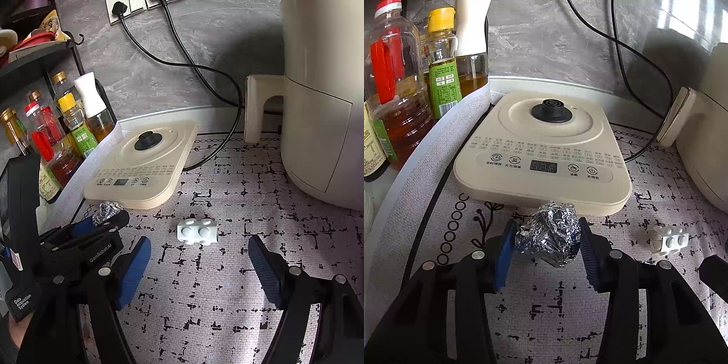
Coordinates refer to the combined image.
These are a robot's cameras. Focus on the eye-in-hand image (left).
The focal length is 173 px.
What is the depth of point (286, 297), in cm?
6.1
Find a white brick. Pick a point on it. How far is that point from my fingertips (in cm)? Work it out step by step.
Where the fingertips would meet: at (200, 239), depth ≈ 12.9 cm
White brick: at (197, 232), depth ≈ 17.1 cm
Forward = object depth − fingertip depth = 17.1 − 12.9 = 4.2 cm
Right of the fingertips ≈ -0.2 cm
Down from the fingertips ≈ 0.4 cm
Total distance = √(forward² + right² + down²) = √(4.2² + (-0.2)² + 0.4²) = 4.2 cm
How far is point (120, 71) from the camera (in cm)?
28.8
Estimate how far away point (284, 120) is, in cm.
20.5
